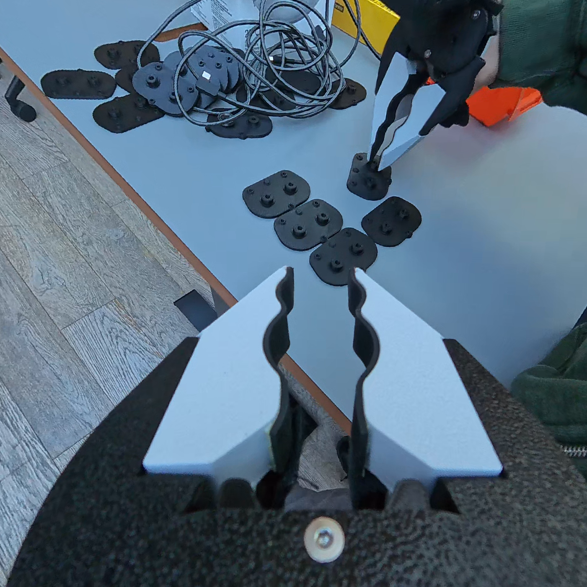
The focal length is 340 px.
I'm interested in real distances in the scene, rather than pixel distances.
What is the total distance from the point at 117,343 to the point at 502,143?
1029 mm

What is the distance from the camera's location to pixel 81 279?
110.0 cm

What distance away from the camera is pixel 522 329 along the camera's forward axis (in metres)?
0.300

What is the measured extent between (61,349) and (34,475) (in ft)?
1.039

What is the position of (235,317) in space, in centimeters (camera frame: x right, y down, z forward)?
(-1.7, 0.8, 10.4)

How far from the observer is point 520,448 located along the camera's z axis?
0.062 metres

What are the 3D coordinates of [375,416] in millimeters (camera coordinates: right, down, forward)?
(18, 27, 71)

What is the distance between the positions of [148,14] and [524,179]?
541 mm

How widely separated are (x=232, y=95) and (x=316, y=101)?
0.101 m

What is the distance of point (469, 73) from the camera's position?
0.899 ft

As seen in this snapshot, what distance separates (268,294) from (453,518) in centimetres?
8.1

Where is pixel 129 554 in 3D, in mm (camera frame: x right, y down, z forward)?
(-23, 37, 49)

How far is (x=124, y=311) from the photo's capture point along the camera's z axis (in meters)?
1.061

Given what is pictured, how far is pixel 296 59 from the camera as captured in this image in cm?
47.1

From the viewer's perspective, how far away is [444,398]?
7.3 centimetres

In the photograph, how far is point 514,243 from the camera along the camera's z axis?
352 millimetres

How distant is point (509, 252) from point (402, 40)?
23.0cm

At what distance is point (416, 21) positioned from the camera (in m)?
0.224
